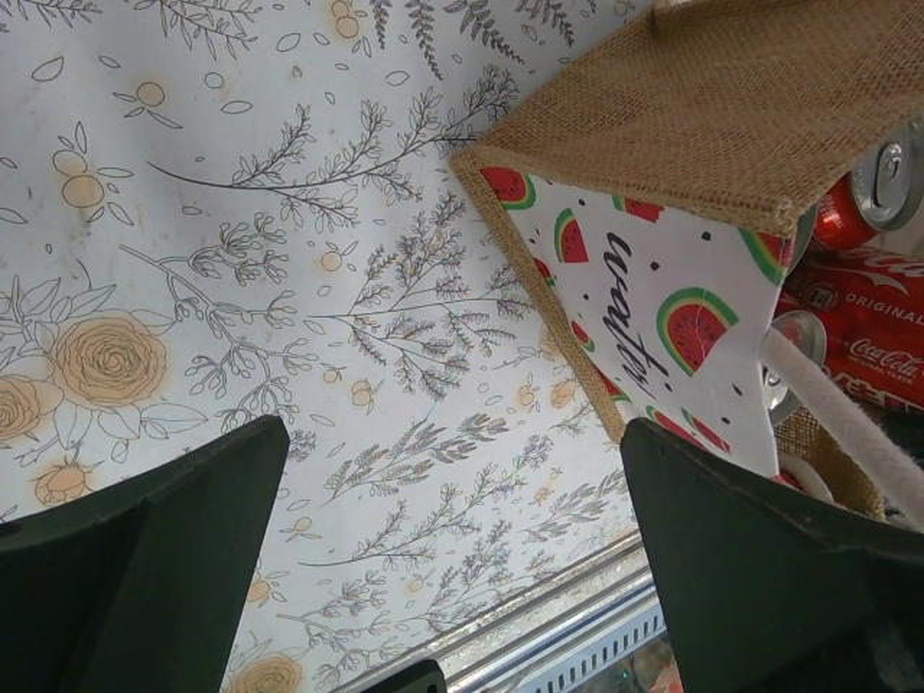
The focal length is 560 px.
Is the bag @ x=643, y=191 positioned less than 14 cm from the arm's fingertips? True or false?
true
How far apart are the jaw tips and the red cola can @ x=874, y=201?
about 20.1 cm
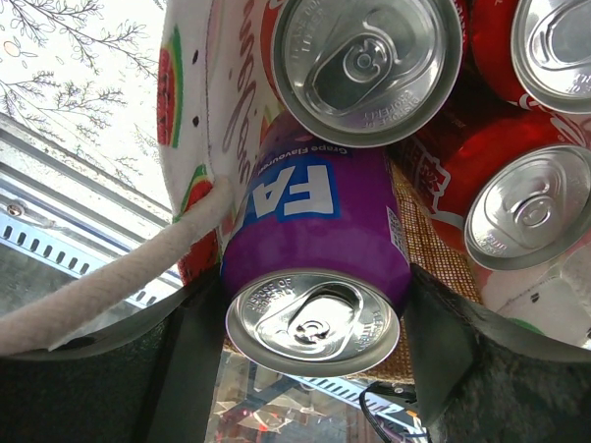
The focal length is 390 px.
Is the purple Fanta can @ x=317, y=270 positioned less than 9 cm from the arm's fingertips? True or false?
true
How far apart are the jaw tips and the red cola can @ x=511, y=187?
about 7.5 cm
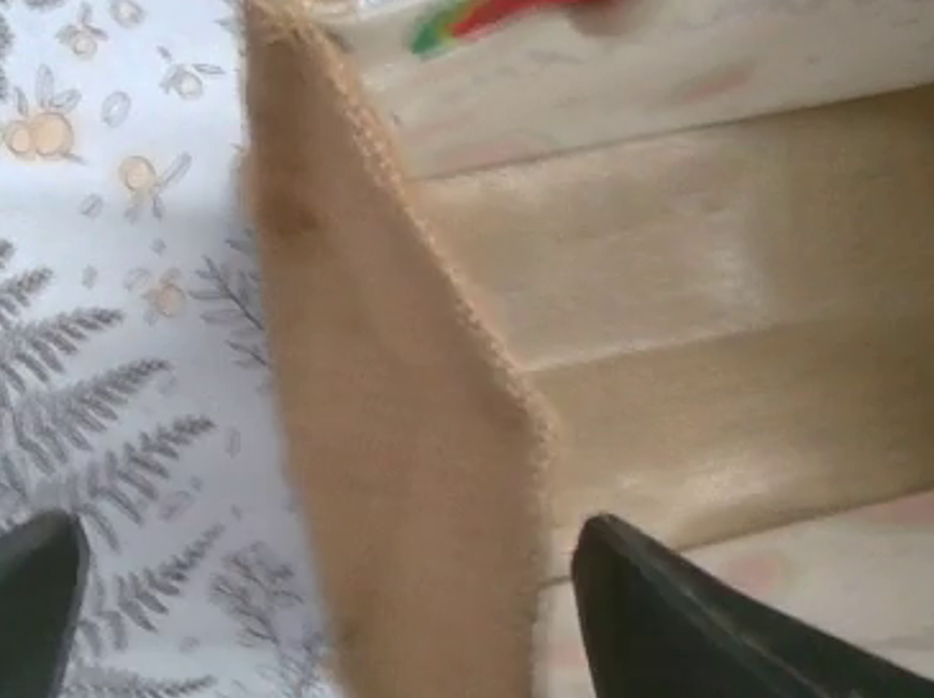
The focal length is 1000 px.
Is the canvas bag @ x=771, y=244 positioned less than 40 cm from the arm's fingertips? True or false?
true
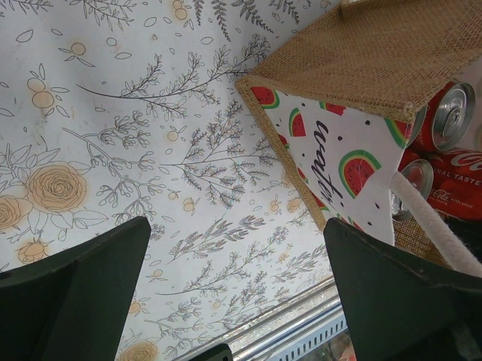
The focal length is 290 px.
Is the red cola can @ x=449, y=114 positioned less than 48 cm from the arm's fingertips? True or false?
true
